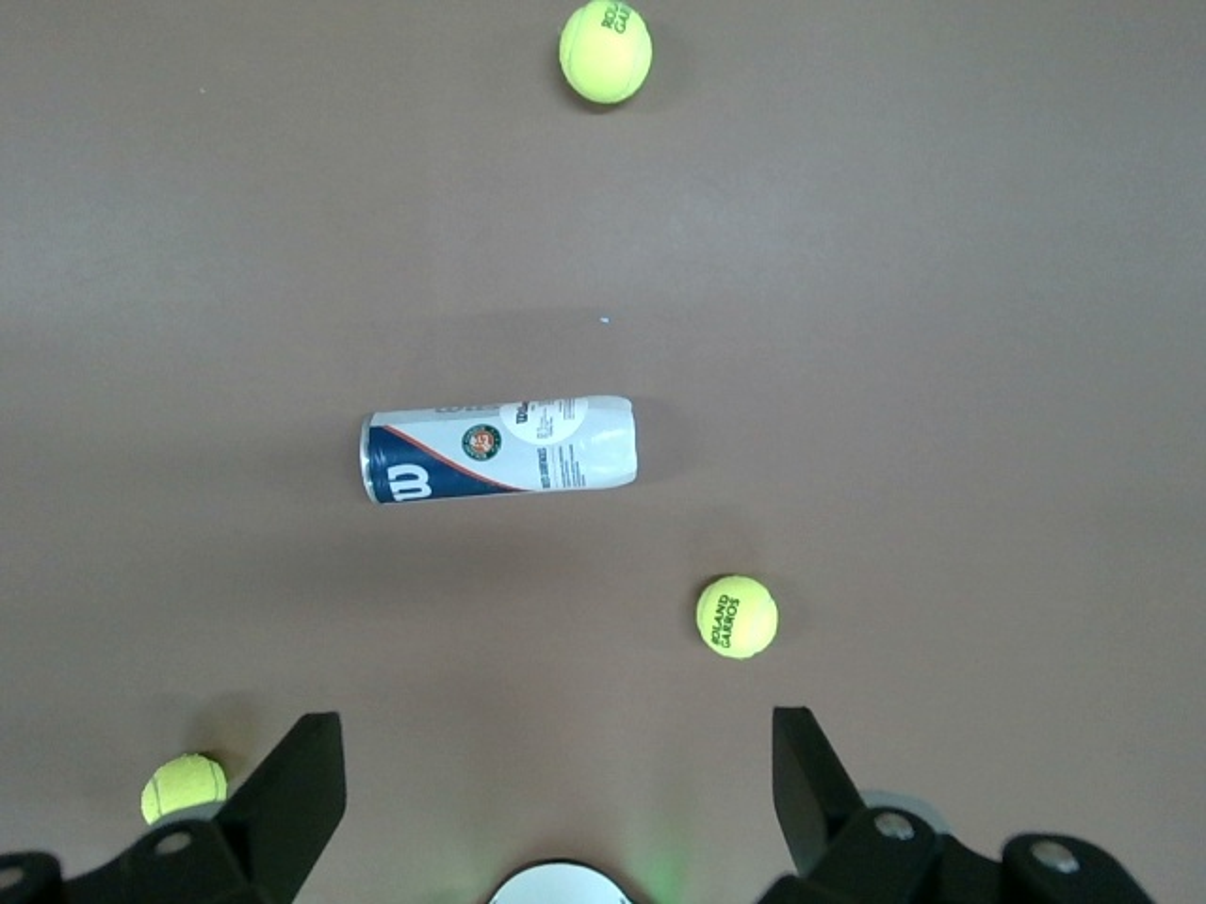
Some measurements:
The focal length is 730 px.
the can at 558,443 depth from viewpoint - 556 millimeters
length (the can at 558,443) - 210 millimeters
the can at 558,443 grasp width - 69 millimeters
